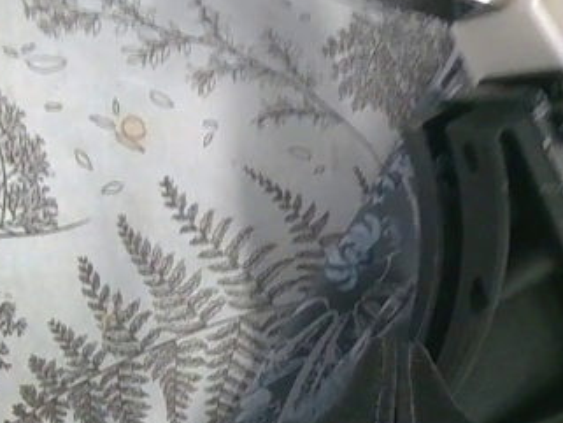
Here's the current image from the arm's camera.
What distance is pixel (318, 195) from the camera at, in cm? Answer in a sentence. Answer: The camera is 28.1 centimetres from pixel (318, 195).
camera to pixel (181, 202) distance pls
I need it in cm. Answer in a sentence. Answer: It's about 26.2 centimetres away.
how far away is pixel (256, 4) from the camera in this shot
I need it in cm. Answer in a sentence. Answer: That's 28.7 centimetres.
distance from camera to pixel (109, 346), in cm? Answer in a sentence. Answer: I'd estimate 24.5 centimetres.
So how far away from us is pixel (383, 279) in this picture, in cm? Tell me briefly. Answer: Depth: 28.3 centimetres.
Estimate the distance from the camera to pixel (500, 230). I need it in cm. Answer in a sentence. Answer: Pixel (500, 230) sits about 16.4 centimetres away.
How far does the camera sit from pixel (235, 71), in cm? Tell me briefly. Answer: Looks like 27.8 centimetres.
